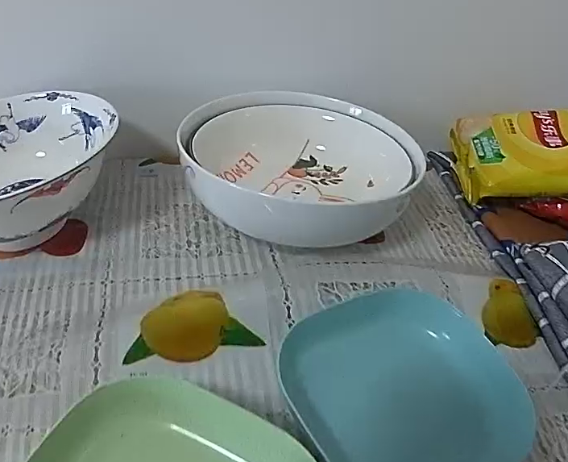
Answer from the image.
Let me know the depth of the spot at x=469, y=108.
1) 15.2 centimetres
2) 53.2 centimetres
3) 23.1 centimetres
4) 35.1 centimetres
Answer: 2) 53.2 centimetres
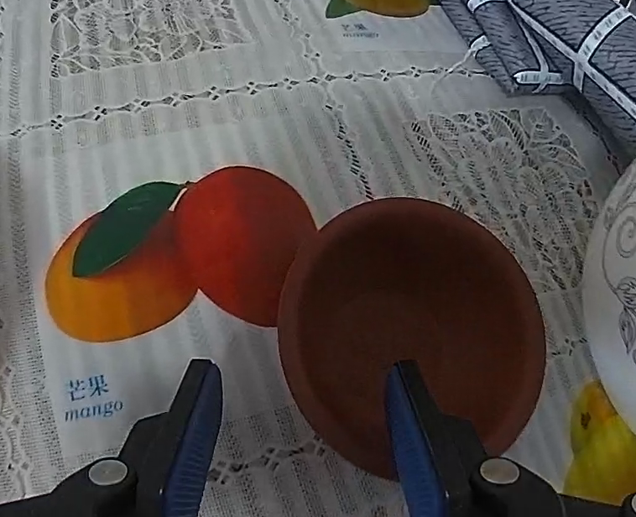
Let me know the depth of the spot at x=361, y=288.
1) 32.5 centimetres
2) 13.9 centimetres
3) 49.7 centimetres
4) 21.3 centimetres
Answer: 2) 13.9 centimetres
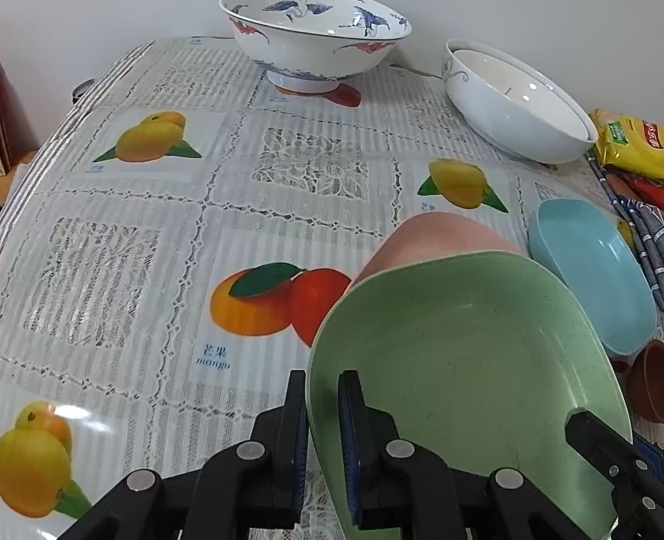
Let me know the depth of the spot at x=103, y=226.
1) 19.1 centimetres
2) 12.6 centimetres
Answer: 1) 19.1 centimetres
